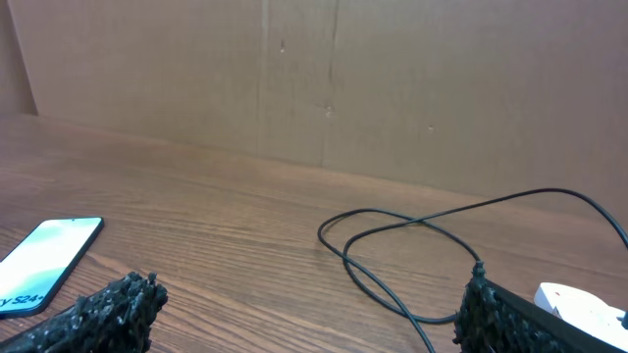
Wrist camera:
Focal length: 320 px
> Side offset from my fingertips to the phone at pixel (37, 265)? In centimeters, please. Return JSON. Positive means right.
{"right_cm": -30.1}
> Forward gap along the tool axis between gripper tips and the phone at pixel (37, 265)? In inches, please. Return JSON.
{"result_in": 7.9}
